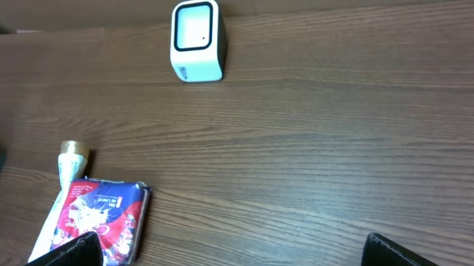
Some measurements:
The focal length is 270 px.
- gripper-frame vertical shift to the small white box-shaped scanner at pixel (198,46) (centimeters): 4 up
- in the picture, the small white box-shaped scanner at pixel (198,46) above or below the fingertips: above
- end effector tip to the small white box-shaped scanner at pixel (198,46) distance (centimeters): 43
